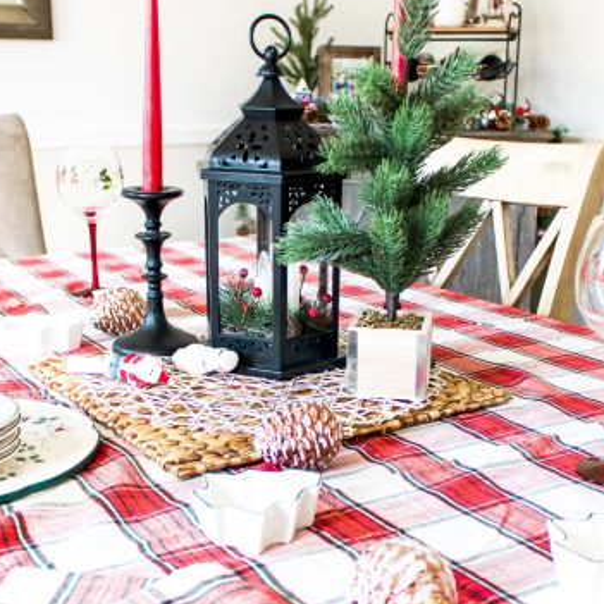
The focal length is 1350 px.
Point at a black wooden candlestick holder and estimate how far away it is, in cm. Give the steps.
Pixel: (155, 315)
Opposite edges: (154, 193), (154, 353)
Size in pixels = 353 - 193 = 160 px
Physical size ≈ 16.6 cm
Distance from the camera = focal length * physical size / size in pixels = 1350 * 16.6 / 160 = 140.1 cm
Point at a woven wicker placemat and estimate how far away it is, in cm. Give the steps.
Pixel: (246, 400)
Opposite edges: (33, 375), (508, 396)
Size in pixels = sqrt((508 - 33)^2 + (396 - 375)^2) = 475 px
Physical size ≈ 43.5 cm
Distance from the camera = focal length * physical size / size in pixels = 1350 * 43.5 / 475 = 123.6 cm
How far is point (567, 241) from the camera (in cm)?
172.8
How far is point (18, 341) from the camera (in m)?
1.45
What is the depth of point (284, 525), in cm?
100.3
